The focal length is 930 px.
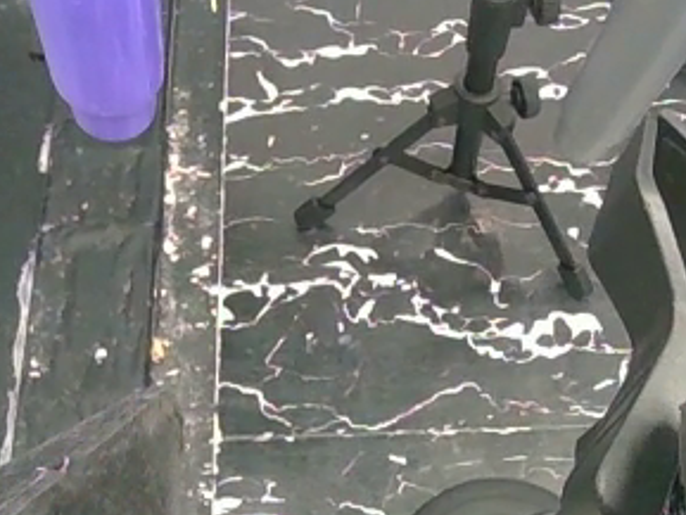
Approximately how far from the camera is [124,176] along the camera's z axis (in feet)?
1.785

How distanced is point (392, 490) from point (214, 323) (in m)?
0.129

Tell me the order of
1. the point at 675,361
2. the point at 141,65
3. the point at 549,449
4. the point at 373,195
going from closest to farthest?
the point at 675,361 < the point at 141,65 < the point at 549,449 < the point at 373,195

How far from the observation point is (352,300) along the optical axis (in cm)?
50.2

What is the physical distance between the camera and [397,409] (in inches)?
18.60

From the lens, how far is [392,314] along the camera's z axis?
0.497 metres

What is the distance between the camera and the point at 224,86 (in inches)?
22.46

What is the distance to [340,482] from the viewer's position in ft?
1.496

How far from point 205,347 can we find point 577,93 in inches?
9.44

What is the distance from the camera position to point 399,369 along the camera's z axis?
19.01 inches

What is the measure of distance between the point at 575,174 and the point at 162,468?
43.2 cm

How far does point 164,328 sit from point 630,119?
26.8cm

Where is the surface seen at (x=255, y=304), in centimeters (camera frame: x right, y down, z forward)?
(-4.6, 2.6, 50.2)

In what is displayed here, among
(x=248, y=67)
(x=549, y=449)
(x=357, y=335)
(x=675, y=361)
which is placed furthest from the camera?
(x=248, y=67)

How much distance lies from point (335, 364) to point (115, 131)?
23.1 centimetres

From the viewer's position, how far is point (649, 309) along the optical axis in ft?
0.544

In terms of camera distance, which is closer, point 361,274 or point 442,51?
point 361,274

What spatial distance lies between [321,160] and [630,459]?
408 millimetres

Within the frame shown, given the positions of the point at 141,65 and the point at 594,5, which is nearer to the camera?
the point at 141,65

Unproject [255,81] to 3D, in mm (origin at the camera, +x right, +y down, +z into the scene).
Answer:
(-51, -105, 569)

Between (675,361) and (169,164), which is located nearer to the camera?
(675,361)

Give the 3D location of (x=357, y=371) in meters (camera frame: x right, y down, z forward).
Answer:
(0.008, 0.059, 0.483)

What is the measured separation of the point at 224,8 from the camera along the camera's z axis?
59.9cm
